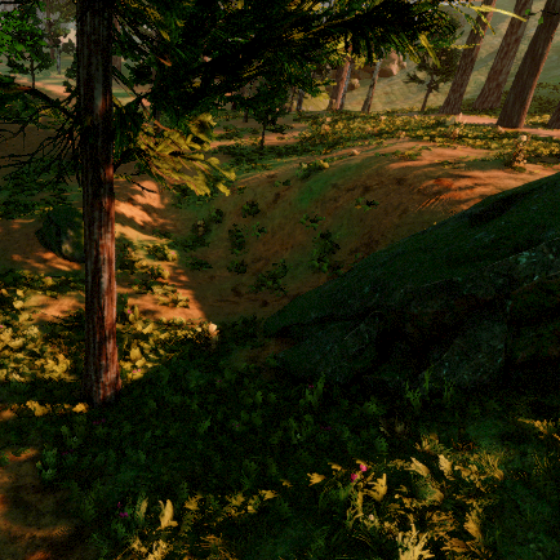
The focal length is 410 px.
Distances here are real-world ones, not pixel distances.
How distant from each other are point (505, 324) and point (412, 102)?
3879 centimetres

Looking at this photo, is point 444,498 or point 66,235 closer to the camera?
point 444,498

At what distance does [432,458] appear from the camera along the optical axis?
4403 millimetres

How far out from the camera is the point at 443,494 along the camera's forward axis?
3888mm

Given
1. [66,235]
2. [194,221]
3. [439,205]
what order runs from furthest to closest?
[194,221] → [66,235] → [439,205]

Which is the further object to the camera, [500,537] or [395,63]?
[395,63]

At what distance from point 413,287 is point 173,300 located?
6.56 meters

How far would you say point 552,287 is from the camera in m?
4.47

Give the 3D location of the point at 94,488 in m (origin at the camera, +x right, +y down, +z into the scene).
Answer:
(-2.40, 2.69, 5.05)

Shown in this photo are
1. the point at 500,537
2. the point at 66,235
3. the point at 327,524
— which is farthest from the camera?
the point at 66,235

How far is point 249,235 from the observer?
13424 mm

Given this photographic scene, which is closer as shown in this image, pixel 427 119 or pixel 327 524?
pixel 327 524

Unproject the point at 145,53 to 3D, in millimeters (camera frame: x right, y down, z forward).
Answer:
(-5863, -9730, 17567)

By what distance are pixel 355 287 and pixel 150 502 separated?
165 inches

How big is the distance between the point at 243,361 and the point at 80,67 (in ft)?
18.1

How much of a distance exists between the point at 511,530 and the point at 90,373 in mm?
5736

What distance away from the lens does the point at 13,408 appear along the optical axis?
6.20 meters

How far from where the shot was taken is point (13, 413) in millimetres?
6152

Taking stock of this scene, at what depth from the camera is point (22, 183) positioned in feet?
46.2

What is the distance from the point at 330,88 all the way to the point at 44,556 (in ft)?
179

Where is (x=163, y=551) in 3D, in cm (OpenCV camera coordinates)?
(-117, 271, 395)

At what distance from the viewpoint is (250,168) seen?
16.7 meters

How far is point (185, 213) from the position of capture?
15.2 m
